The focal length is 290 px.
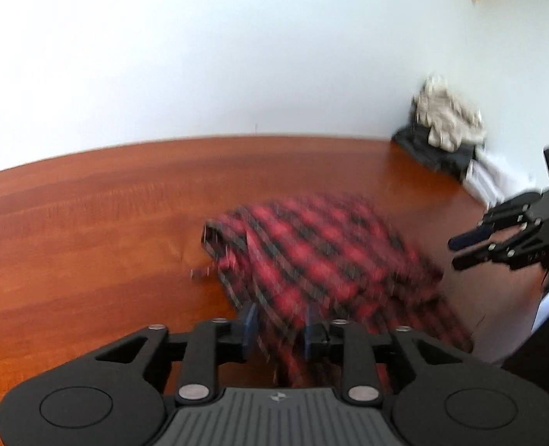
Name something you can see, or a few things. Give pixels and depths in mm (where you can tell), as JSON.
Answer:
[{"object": "plaid garment", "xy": [327, 258]}, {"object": "wooden table", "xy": [94, 219], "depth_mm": 313}]

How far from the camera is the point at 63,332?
193 mm

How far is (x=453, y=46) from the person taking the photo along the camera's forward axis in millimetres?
772

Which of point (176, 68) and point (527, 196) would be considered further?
point (176, 68)

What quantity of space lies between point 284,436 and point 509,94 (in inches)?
45.99

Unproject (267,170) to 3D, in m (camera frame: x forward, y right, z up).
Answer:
(0.508, -0.013, 0.091)

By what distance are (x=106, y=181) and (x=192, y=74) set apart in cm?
26.1

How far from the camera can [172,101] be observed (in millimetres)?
503

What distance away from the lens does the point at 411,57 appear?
28.65 inches

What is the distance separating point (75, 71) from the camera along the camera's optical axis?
360 mm

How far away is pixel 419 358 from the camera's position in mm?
68

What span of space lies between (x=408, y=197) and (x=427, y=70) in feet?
1.834

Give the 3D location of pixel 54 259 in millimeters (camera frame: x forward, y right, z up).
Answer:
(248, -237, -35)

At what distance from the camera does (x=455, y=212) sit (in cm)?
60.1

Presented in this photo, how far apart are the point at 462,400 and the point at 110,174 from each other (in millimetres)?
468

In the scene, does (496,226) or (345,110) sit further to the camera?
(345,110)

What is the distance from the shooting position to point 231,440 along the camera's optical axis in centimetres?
4.4

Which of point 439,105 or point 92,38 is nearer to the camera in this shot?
point 92,38
